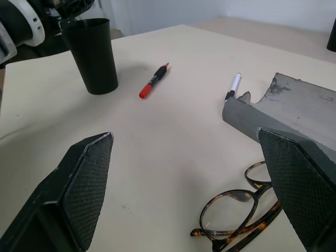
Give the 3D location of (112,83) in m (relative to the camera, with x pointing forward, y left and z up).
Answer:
(0.393, 0.099, 0.080)

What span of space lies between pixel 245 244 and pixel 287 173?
0.120 meters

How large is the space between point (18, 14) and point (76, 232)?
0.279 meters

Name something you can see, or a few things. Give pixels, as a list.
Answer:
- matte black cup (96, 55)

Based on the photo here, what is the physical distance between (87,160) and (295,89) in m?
0.360

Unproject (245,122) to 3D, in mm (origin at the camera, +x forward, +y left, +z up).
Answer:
(277, -106, 4)

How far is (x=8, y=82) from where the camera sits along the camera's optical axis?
0.487 metres

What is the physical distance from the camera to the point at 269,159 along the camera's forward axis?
3.66 inches

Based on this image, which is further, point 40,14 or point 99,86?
point 99,86

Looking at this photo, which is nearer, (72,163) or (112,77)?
(72,163)

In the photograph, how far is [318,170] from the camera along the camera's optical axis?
0.205 feet

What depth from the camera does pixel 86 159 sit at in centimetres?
7.1

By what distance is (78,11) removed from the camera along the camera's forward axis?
0.971 feet

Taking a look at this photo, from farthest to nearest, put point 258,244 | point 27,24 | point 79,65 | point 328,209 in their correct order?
1. point 79,65
2. point 27,24
3. point 258,244
4. point 328,209

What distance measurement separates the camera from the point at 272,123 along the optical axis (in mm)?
259

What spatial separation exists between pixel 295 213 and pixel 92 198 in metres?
0.072

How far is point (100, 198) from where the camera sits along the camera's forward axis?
8.1 centimetres

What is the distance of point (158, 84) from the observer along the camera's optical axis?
410 mm
